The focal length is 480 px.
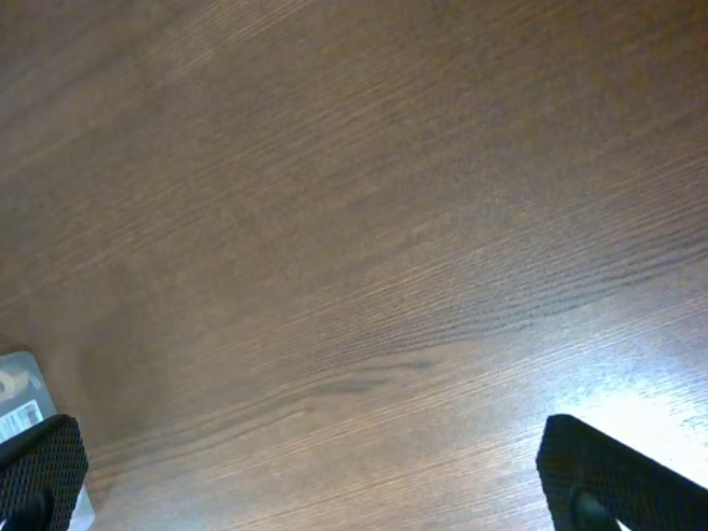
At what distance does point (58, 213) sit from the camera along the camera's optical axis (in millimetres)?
371

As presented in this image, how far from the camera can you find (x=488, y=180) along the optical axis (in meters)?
0.34

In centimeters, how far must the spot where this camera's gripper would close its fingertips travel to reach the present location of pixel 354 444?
29.7

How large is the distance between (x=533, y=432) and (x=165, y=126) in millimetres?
358

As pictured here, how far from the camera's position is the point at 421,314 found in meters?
0.36

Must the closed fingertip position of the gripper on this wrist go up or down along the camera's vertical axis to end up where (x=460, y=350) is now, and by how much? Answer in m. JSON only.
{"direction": "down", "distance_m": 0.027}

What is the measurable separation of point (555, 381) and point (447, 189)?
0.16 m

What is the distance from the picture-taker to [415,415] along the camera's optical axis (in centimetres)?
36.6

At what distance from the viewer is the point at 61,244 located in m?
0.37

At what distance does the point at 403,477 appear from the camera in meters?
0.37

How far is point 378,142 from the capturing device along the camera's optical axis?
0.35m

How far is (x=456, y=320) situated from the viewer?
0.36 metres

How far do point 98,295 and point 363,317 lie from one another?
0.22 m

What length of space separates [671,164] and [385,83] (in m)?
0.20

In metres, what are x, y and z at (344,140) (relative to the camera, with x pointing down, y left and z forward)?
(-0.091, 0.008, 0.349)

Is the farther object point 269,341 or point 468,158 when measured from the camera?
point 269,341

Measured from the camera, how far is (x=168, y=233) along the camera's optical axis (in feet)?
1.20

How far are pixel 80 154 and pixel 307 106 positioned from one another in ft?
0.62

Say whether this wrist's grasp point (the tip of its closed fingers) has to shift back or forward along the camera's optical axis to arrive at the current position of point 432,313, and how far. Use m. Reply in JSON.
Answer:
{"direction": "forward", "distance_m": 0.263}

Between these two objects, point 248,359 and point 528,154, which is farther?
point 248,359

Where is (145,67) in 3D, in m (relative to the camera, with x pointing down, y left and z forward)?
(-0.154, 0.161, 0.354)

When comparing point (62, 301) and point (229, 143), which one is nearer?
point (229, 143)

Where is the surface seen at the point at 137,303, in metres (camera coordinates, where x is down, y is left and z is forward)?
(0.031, 0.176, 0.373)

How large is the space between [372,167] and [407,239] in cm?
5.8

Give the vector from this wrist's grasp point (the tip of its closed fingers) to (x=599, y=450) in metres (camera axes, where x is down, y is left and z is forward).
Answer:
(-0.005, -0.049, -0.014)
